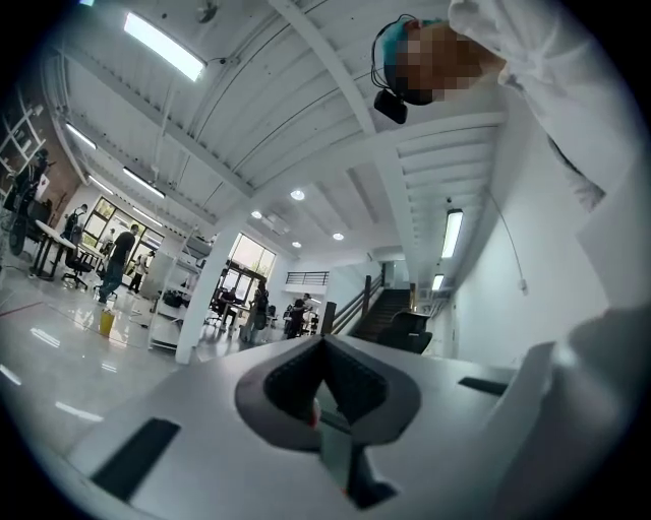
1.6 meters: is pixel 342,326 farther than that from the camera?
Yes.
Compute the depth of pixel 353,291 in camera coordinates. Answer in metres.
4.09 meters.
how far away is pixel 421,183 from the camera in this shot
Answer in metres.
1.59 meters.
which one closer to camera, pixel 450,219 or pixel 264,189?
Pixel 450,219.
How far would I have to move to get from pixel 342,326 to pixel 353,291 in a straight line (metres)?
1.09 meters.
